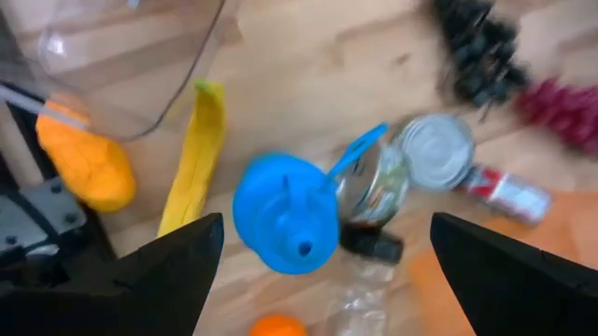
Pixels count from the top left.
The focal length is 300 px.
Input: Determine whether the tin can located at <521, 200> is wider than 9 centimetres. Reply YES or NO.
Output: NO
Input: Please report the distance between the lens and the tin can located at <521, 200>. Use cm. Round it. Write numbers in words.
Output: thirty centimetres
